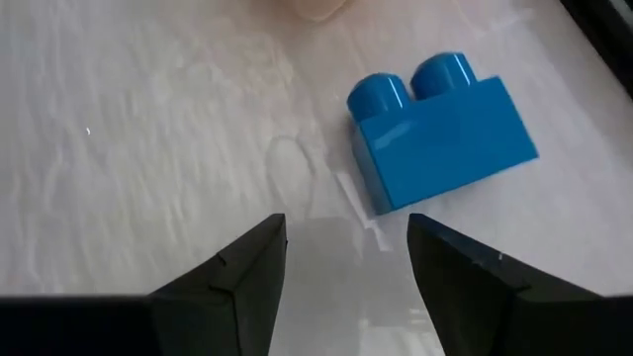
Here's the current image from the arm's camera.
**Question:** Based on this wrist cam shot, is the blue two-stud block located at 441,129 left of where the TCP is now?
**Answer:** No

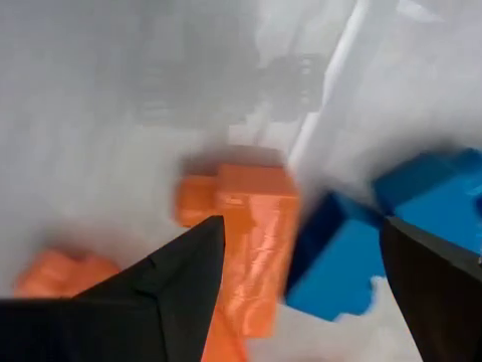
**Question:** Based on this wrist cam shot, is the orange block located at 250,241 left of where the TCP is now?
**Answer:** Yes

